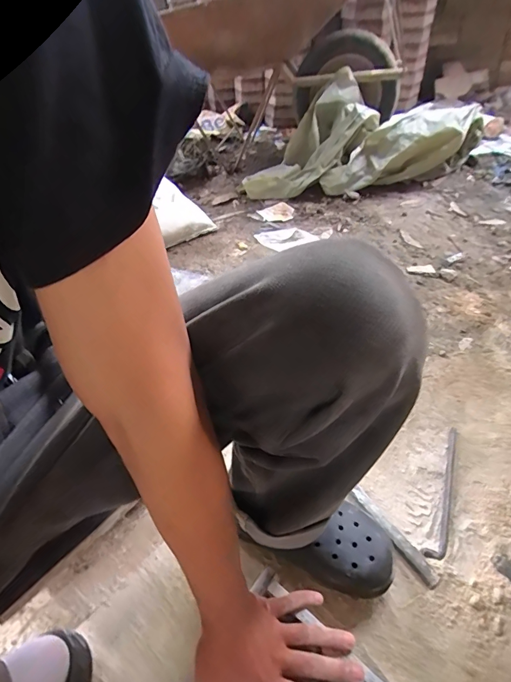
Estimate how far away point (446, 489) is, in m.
0.64
